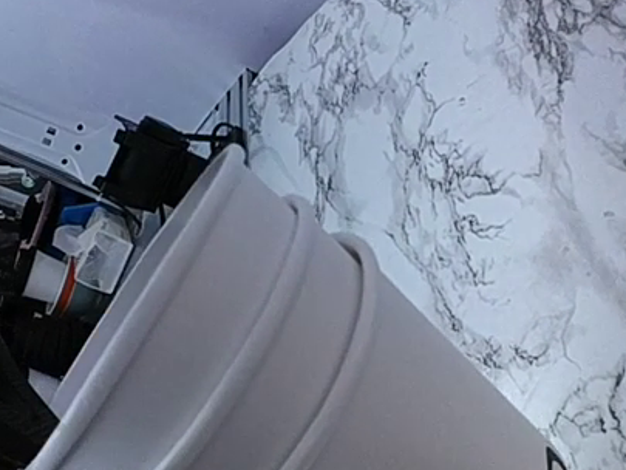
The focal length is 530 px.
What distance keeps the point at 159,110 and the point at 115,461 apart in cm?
74.5

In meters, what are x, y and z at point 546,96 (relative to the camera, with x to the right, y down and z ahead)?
(0.137, -0.082, 0.287)

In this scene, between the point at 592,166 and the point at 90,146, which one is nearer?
the point at 592,166

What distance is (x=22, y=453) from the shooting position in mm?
91

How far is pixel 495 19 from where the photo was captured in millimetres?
345

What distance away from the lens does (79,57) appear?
2.205 feet

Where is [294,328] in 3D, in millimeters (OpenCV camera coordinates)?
(-3, 15, 85)

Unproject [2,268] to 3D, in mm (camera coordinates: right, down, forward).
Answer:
(-1486, 145, 2256)

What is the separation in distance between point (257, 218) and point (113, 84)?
71.9 centimetres

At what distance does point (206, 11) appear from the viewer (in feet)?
2.111

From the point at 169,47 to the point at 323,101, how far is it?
0.303 metres

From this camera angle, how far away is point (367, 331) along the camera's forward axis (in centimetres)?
9.3

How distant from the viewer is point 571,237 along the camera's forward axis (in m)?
0.243

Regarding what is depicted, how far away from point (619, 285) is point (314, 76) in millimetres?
393

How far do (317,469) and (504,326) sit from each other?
194 mm

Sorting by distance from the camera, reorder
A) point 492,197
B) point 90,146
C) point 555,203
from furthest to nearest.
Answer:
point 90,146, point 492,197, point 555,203

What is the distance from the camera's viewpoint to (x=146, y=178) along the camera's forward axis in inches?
19.48

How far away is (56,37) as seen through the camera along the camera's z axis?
0.641 m

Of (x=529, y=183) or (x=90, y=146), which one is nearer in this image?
(x=529, y=183)

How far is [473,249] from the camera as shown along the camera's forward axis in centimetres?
29.1

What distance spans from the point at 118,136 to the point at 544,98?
36.5 cm

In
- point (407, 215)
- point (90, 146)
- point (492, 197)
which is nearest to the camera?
point (492, 197)

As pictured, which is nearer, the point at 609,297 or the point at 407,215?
the point at 609,297
